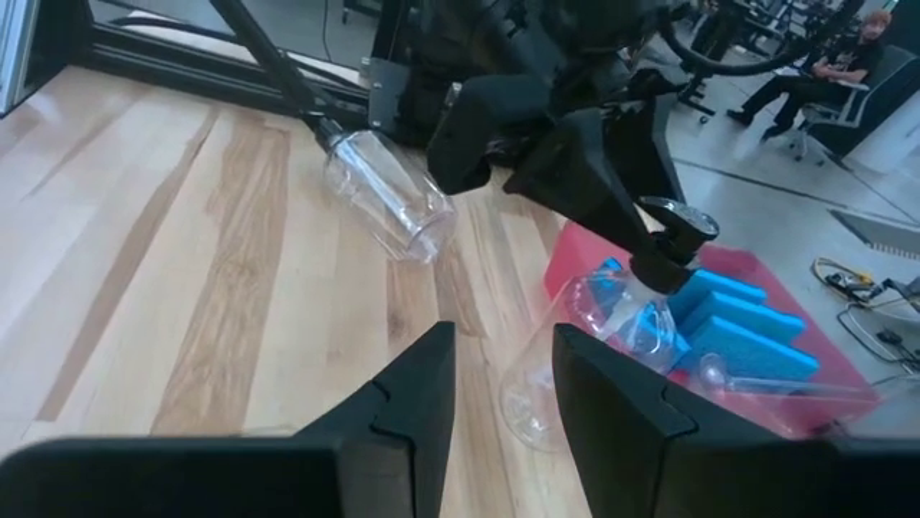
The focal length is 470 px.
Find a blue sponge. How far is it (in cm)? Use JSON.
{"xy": [778, 325], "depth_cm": 44.0}
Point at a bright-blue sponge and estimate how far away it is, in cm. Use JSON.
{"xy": [755, 354], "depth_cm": 40.6}
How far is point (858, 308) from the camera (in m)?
2.676
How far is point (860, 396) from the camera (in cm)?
38.3
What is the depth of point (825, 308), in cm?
255.4
